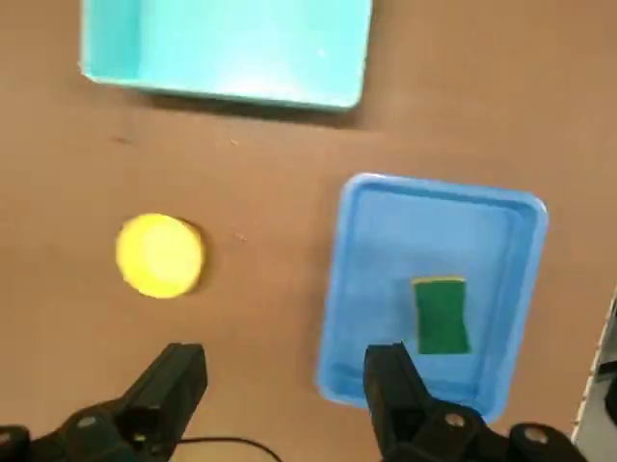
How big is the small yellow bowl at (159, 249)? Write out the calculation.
True size ≈ 12.2 cm
Edge pixels: (116, 244), (200, 268)
Apparent size = √((200 − 116)² + (268 − 244)²) = 87 px
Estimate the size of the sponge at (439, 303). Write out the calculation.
True size ≈ 10.6 cm
Edge pixels: (438, 277), (443, 353)
Apparent size = √((443 − 438)² + (353 − 277)²) = 76 px
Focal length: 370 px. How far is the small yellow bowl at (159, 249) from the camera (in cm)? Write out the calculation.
Depth = focal length × true size / apparent size = 370 × 12.2 / 87 = 51.9 cm
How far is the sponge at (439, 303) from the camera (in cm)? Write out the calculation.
Depth = focal length × true size / apparent size = 370 × 10.6 / 76 = 51.6 cm
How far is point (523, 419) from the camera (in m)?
0.542
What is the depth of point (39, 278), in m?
0.590
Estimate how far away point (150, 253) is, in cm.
54.7
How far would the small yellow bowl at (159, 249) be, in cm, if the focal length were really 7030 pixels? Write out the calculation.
Depth = focal length × true size / apparent size = 7030 × 12.2 / 87 = 985.8 cm
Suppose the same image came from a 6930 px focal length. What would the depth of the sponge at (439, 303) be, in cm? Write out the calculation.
Depth = focal length × true size / apparent size = 6930 × 10.6 / 76 = 966.6 cm
